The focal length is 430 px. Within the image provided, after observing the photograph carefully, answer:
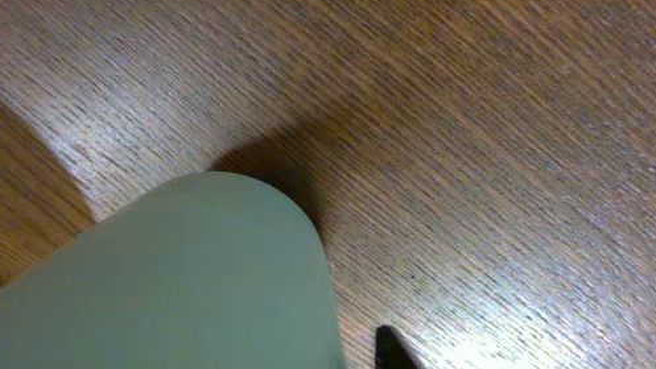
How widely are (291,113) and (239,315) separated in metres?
0.057

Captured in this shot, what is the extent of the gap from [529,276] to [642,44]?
0.062 m

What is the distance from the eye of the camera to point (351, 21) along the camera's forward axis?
99mm

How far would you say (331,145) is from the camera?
112mm

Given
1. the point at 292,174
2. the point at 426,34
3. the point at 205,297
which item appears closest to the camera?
the point at 205,297

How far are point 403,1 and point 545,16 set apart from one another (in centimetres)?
3.0

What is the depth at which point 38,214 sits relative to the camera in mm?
149

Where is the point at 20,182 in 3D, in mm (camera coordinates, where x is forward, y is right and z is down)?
(145, -101, -1)

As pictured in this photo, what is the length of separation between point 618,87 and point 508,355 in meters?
0.081

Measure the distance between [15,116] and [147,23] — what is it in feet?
0.188

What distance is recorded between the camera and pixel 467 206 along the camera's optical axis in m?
0.110

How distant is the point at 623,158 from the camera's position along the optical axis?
96 mm

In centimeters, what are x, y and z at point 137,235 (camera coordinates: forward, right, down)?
(8.0, -3.5, 0.9)

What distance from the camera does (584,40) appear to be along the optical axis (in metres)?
0.089

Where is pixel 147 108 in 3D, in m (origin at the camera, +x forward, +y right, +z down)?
(0.121, -0.050, -0.021)

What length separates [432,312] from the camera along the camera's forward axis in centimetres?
12.6

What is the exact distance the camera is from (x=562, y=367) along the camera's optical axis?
122 mm

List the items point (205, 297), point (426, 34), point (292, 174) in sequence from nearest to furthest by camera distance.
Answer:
point (205, 297) < point (426, 34) < point (292, 174)

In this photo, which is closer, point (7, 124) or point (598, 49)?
point (598, 49)

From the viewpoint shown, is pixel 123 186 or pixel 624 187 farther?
pixel 123 186

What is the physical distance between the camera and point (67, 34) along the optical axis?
0.388 ft

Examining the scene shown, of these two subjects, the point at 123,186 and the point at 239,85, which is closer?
the point at 239,85

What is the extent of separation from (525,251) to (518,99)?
0.041 meters
